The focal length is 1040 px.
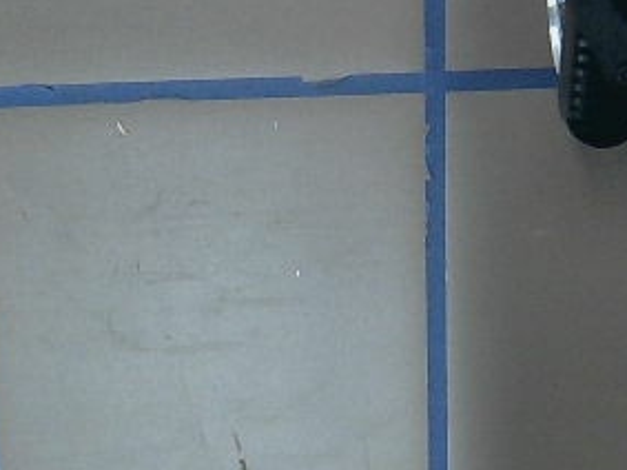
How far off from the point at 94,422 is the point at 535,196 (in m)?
0.256

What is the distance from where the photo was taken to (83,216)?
0.531 metres

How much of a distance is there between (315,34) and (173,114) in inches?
3.13

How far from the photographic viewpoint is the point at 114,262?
53.3cm

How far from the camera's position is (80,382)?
543 millimetres

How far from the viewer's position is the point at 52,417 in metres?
0.547

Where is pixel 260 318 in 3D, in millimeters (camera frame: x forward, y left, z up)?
(529, 27, -43)

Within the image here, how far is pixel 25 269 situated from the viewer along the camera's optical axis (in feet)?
1.765

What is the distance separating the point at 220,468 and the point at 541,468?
168mm

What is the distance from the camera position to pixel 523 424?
1.713 ft

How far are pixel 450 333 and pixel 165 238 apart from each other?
152mm

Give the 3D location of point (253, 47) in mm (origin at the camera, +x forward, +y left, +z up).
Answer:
(513, 28, 89)

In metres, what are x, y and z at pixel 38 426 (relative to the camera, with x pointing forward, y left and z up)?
(0.548, 0.145, -0.102)

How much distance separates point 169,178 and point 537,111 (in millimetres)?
183

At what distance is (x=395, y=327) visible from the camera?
52.3 centimetres

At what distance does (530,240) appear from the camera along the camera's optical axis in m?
0.511

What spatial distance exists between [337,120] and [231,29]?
2.62 inches

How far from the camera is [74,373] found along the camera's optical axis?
542 millimetres
